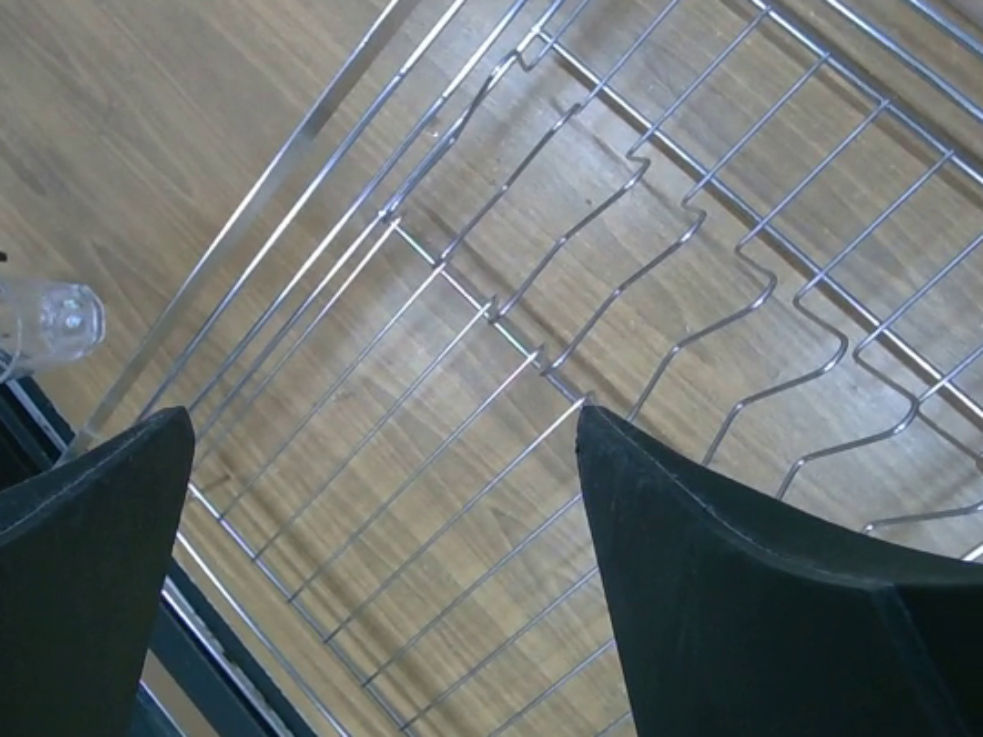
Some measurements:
how far forward along the approach axis is the cup relative to the finger tips
I need it in cm. Just the number. 19.5
Distance from the jaw tips to the dish rack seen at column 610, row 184 along the approach axis? I need it in cm. Just the number. 18.7
The gripper needs to line up with the cup; what side-to-side move does that take? I need it in cm. Just the number. Count right as positive. -21.6
